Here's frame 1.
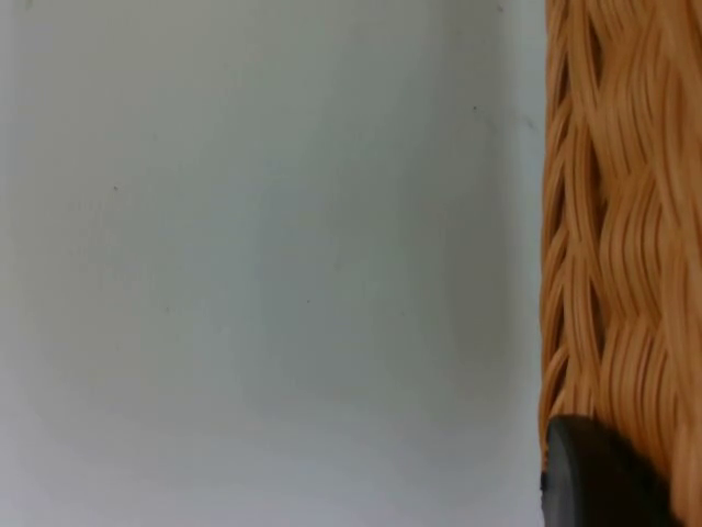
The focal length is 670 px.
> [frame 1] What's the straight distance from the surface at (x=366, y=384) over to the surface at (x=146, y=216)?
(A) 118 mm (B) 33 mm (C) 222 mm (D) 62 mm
A
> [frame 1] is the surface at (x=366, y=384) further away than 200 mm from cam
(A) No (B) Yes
B
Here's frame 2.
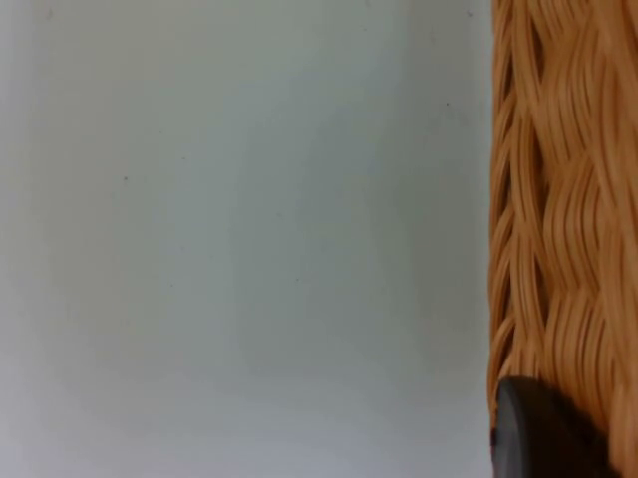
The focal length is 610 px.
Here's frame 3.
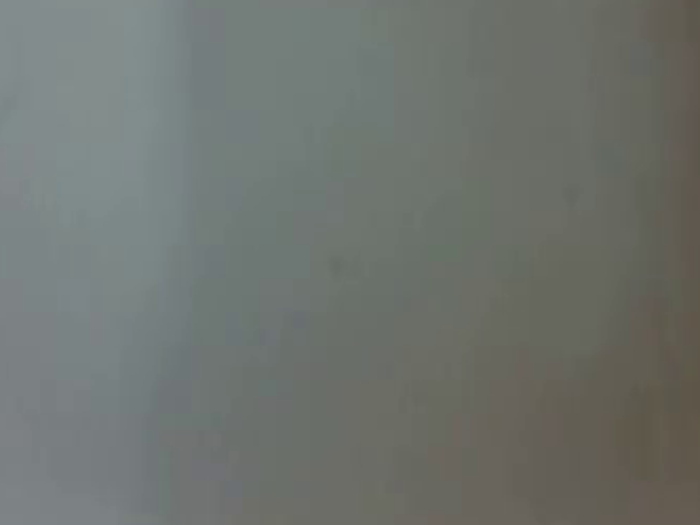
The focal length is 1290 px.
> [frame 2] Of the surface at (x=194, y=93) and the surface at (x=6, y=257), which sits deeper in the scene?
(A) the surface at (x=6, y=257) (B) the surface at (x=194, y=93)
B
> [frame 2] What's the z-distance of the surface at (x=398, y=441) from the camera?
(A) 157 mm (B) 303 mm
B
